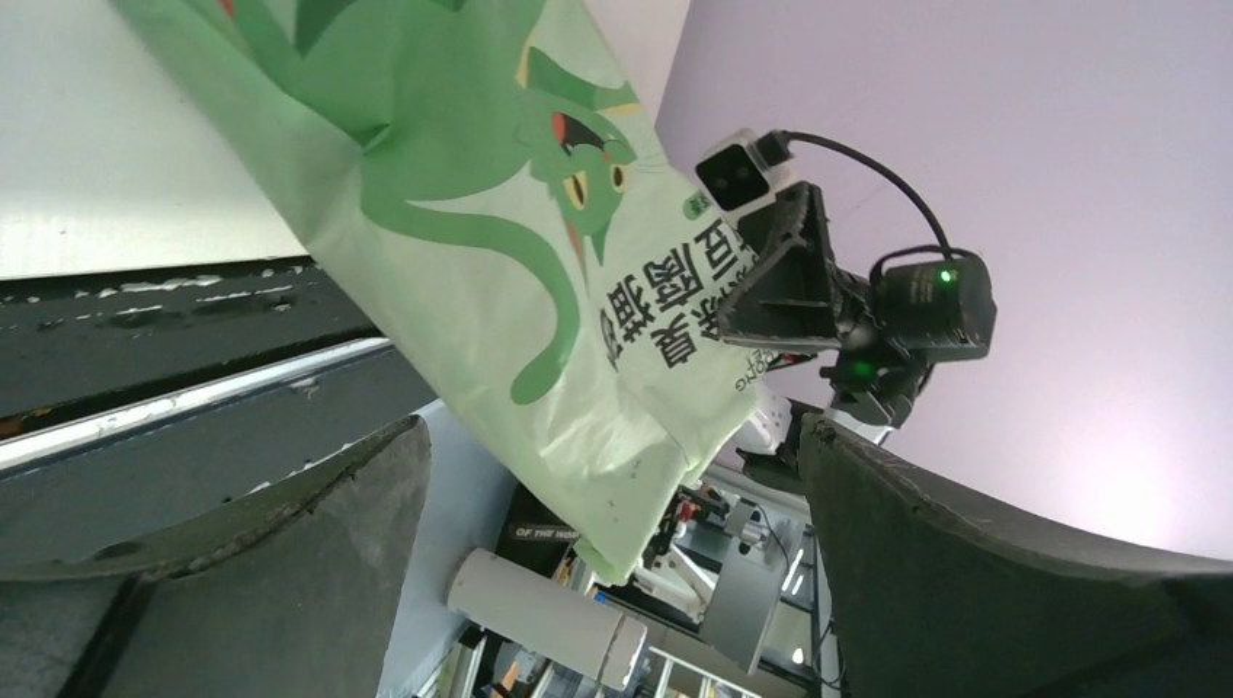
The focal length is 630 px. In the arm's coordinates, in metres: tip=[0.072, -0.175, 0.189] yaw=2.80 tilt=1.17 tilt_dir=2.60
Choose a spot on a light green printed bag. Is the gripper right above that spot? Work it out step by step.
Light green printed bag: pixel (434, 124)
Spot straight below the gripper: (42, 195)
Gap right in the picture ≈ 0.076 m
Gap up in the picture ≈ -0.005 m (measured in the arm's xy plane; from this camera angle, the point appears above the landing spot)
Picture right, in the arm's axes = (cos(yaw), sin(yaw)) = (cos(2.80), sin(2.80)) = (-0.942, 0.335)
Picture up, in the arm's axes = (-sin(yaw), cos(yaw)) = (-0.335, -0.942)
Move = gap right × picture right + gap up × picture up = 0.076 × (-0.942, 0.335) + (-0.005) × (-0.335, -0.942) = (-0.070, 0.030) m
Target = tip + move = (0.072, -0.175) + (-0.070, 0.030) = (0.002, -0.145) m
Length of the move = √((-0.070)² + 0.030²) = 0.076 m
Lined up (within 0.02 m)? 0.076 ≥ 0.02, so no
